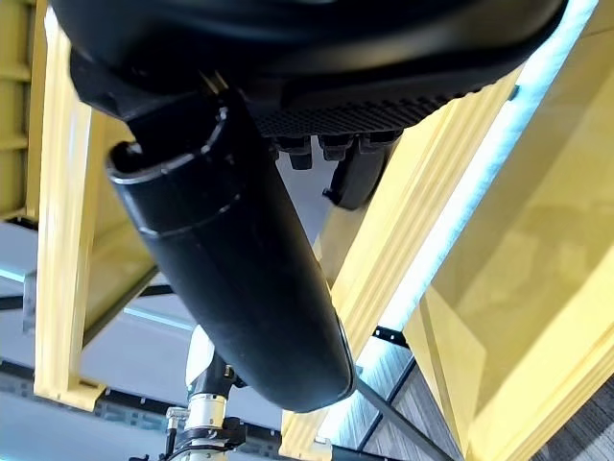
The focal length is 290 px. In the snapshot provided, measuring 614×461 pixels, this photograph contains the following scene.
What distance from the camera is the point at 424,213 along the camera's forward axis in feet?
1.086

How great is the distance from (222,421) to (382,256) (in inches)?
11.96

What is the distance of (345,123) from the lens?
0.071 meters

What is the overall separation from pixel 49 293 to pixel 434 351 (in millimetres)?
820

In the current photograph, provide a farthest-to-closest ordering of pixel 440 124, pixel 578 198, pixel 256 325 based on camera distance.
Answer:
pixel 578 198, pixel 440 124, pixel 256 325

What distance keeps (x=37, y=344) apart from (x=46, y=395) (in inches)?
4.01

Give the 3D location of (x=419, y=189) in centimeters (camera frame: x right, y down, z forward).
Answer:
(12.8, -5.6, 32.4)

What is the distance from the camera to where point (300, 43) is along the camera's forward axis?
1.79 inches

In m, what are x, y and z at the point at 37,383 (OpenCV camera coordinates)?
(-0.421, 0.227, 0.449)

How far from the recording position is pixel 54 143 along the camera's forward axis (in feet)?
1.066

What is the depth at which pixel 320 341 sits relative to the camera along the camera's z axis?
0.077 metres

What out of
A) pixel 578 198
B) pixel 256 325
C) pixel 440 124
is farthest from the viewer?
pixel 578 198

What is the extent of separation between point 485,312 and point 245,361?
0.741 meters

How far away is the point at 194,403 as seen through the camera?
39.3 cm

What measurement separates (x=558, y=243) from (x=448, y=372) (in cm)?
37.2

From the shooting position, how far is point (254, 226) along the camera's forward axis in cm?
5.7

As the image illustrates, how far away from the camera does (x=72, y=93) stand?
0.306 m

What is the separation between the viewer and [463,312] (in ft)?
2.377

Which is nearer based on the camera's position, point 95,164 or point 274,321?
point 274,321

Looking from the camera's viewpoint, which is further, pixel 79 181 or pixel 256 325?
pixel 79 181

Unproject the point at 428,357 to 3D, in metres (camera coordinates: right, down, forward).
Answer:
(0.332, 0.320, 0.784)

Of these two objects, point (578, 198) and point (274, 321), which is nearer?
point (274, 321)

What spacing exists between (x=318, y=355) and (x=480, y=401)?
680 mm
